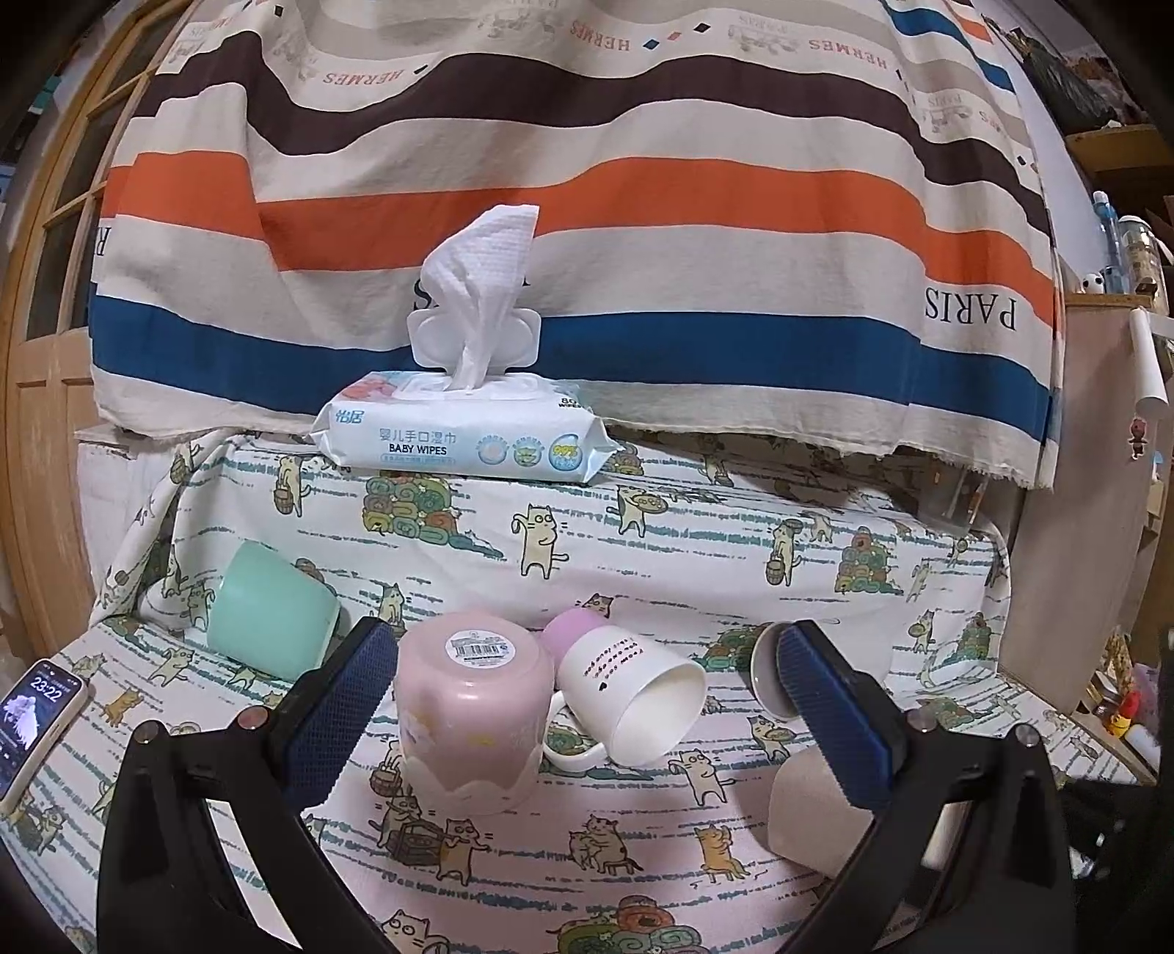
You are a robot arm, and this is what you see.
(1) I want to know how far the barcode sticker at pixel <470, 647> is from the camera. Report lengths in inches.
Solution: Its depth is about 8.3 in.
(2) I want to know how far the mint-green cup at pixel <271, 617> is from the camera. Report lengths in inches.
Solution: Its depth is about 9.7 in.
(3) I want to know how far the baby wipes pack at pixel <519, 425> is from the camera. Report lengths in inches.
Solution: Its depth is about 11.7 in.
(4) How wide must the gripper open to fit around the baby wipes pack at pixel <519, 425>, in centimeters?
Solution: Approximately 6.0 cm.
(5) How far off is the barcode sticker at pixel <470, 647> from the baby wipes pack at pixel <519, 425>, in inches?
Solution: I'd say 5.9 in.
